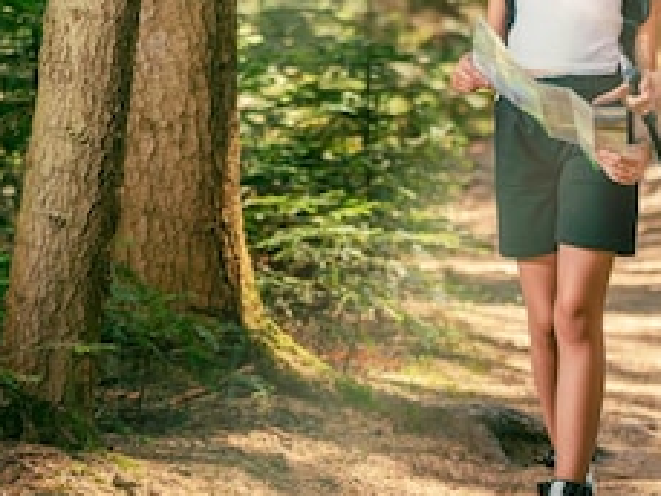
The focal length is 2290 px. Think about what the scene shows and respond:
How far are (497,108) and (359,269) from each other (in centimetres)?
341

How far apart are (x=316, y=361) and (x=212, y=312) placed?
60cm

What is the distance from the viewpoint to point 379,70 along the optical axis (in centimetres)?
1189

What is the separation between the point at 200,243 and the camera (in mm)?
9415

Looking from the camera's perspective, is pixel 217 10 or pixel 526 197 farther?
pixel 217 10

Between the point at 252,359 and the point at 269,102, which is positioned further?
the point at 269,102

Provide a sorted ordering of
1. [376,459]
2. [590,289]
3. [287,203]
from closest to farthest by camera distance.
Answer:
[590,289], [376,459], [287,203]

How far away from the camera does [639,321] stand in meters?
13.7

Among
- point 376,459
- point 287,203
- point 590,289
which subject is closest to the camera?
point 590,289

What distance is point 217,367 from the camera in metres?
9.38

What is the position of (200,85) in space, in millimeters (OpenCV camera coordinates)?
(-527, -663, 9339)

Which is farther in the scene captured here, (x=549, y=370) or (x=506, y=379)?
(x=506, y=379)

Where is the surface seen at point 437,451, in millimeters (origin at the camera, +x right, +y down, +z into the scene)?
(437, 829, 9398)

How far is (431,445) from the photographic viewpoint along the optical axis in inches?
372

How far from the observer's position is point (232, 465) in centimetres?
844

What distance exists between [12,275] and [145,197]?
1617 millimetres

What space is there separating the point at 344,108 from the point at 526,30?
4.40 meters

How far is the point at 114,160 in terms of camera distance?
777 centimetres

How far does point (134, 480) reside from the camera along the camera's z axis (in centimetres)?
780

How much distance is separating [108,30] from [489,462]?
2747mm

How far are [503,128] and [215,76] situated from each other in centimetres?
217

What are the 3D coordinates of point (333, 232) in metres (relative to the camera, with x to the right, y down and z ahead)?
(0.01, -0.07, 10.48)

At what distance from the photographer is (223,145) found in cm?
946
